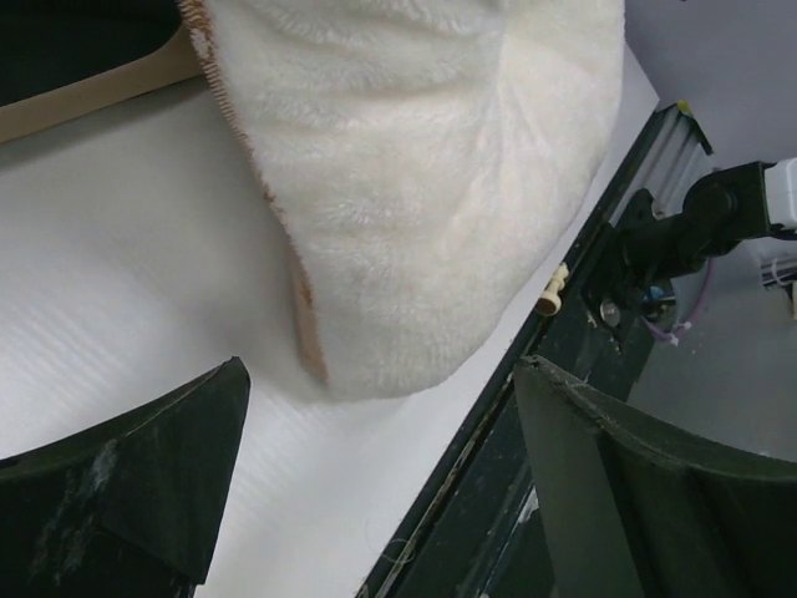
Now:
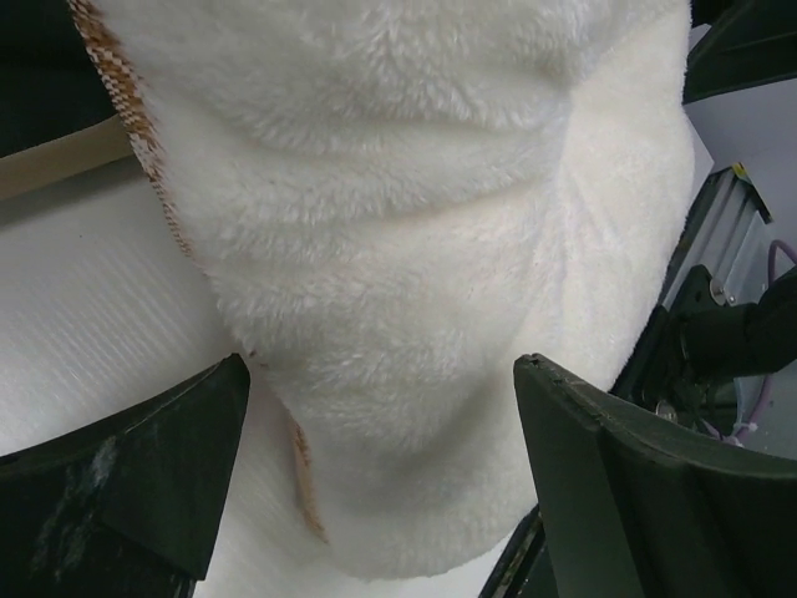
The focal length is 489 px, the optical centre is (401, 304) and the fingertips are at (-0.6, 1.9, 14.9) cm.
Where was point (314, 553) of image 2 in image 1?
[315, 397]
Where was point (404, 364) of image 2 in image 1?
[382, 209]
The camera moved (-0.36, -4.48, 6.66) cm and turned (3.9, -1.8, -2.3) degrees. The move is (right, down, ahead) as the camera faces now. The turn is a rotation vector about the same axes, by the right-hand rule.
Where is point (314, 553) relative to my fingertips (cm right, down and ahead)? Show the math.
Same point in image 1: (315, 397)
Lens distortion: small
Without the rotation = (315, 397) rotated by (-3.9, 1.8, 2.3) degrees = (325, 428)
Disparity in y = 428 − 553 = -125 px
Pixels from centre = 428 − 304 = 124 px
Depth = (focal length × move down − pixels from centre × move ahead) / disparity = (489 × (-4.48) − 124 × 6.66) / (-125) = (-2190.72 − 825.84) / (-125) = -3016.56 / (-125) = 24.1 cm
Right of the camera = (x − centre x) × depth / focal length = (314 − 401) × 24.1 / 489 = -4.3 cm
Down from the camera = (y − centre y) × depth / focal length = (553 − 304) × 24.1 / 489 = 12.3 cm
Offset = (right, down, depth) − fingertips = (-4.3, 12.3, 24.1) − (-0.6, 1.9, 14.9) = (-3.7, 10.4, 9.2) cm
If I closed now, would that point be between the fingertips? no
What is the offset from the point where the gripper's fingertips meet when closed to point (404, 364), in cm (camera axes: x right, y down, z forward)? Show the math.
Same point in image 1: (382, 209)
Lens distortion: small
Without the rotation = (382, 209) rotated by (-3.9, 1.8, 2.3) degrees = (401, 243)
Disparity in y = 243 − 364 = -121 px
Pixels from centre = 243 − 304 = -61 px
Depth = (focal length × move down − pixels from centre × move ahead) / disparity = (489 × (-4.48) − (-61) × 6.66) / (-121) = (-2190.72 − (-406.26)) / (-121) = -1784.46 / (-121) = 14.7 cm
Right of the camera = (x − centre x) × depth / focal length = (404 − 401) × 14.7 / 489 = 0.1 cm
Down from the camera = (y − centre y) × depth / focal length = (364 − 304) × 14.7 / 489 = 1.8 cm
Offset = (right, down, depth) − fingertips = (0.1, 1.8, 14.7) − (-0.6, 1.9, 14.9) = (0.7, -0.1, -0.2) cm
If I closed now, would that point be between the fingertips? yes
